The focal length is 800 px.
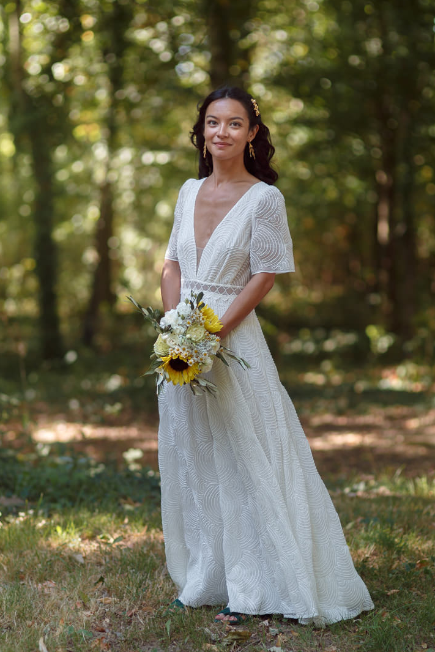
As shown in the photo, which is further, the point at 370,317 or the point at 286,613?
the point at 370,317

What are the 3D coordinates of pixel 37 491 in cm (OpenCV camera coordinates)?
(-127, 116, 558)

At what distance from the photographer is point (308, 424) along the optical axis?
926cm

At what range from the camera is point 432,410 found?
9779 millimetres

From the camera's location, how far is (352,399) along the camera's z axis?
10445 millimetres

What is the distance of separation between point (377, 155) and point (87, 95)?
522cm

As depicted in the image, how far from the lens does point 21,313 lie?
18.5 meters

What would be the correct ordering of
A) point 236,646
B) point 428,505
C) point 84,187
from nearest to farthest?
point 236,646 → point 428,505 → point 84,187

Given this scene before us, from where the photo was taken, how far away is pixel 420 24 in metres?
10.3

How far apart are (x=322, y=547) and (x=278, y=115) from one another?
12633 mm

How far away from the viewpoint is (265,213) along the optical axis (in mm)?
3642

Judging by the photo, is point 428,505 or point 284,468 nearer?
point 284,468

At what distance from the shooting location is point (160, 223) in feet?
60.7

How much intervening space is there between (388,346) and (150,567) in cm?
921

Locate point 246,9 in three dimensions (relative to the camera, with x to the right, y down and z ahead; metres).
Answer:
(0.37, -4.07, 10.39)

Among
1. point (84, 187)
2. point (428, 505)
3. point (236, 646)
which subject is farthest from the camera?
point (84, 187)

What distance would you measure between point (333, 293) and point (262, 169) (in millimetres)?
20042

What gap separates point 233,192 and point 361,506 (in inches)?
106

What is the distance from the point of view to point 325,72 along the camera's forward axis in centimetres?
1267

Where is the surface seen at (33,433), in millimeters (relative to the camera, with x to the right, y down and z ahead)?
(-1881, 1101, 8143)

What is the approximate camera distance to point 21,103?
12.1m

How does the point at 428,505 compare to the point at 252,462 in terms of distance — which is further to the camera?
the point at 428,505

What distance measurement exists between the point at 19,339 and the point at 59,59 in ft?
17.8
